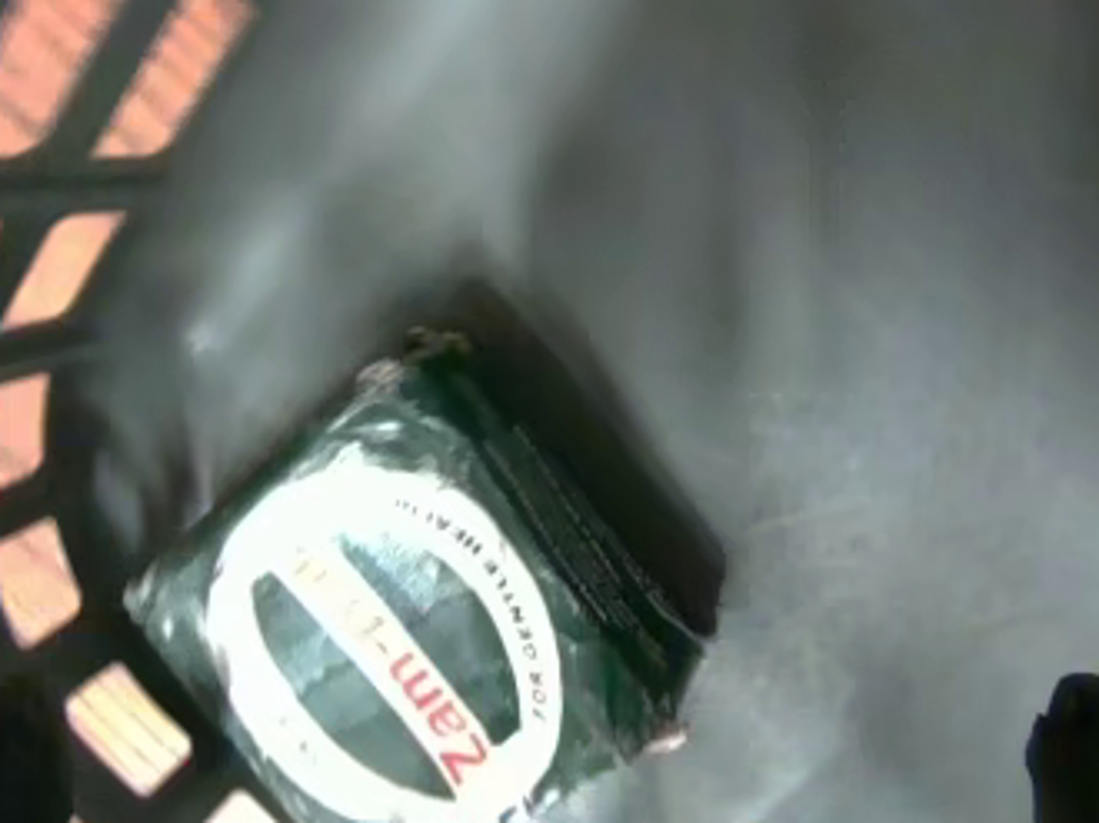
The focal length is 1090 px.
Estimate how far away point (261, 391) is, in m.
0.18
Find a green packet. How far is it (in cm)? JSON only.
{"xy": [407, 614], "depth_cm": 16.0}
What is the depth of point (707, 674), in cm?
17.4
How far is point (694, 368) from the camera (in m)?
0.16
